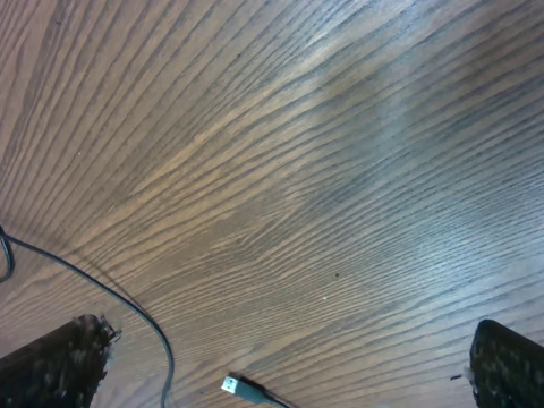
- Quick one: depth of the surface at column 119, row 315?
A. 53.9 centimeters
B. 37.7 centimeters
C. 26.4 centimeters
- B.
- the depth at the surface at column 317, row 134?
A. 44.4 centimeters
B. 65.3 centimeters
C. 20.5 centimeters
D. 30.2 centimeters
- C.
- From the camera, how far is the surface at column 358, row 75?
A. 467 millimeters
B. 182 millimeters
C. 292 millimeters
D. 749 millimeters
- B.
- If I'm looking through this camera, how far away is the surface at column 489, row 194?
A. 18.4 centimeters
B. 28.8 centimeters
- A.
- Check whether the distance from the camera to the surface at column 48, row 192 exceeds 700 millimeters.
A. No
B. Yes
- A.
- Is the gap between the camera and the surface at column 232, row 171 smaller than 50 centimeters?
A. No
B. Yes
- B.
